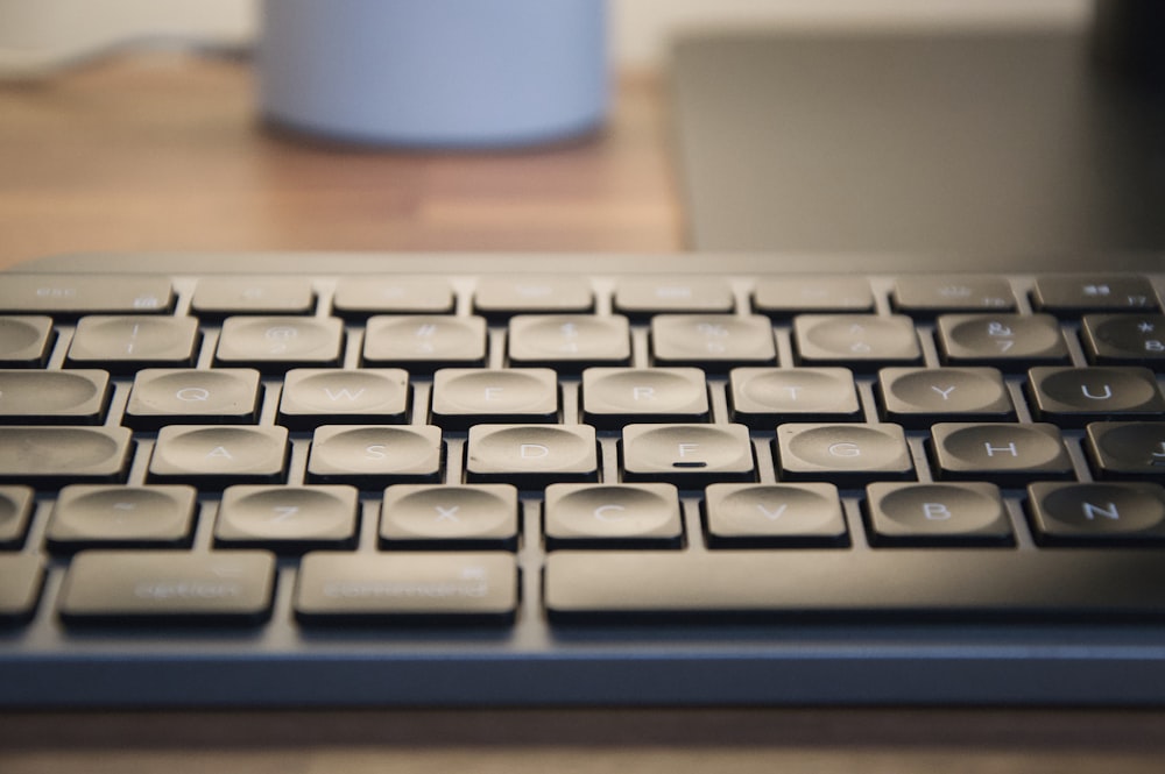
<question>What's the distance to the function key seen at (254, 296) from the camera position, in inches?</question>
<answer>Roughly 10.0 inches.</answer>
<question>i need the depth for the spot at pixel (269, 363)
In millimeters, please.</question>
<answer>About 239 millimeters from the camera.</answer>
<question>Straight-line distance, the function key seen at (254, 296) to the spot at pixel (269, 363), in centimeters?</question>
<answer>Around 1.8 centimeters.</answer>
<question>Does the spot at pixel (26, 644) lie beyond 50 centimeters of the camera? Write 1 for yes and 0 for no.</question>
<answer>0</answer>
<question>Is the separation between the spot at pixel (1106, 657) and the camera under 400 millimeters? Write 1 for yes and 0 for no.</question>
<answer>1</answer>
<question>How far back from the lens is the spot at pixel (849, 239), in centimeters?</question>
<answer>About 31.3 centimeters.</answer>
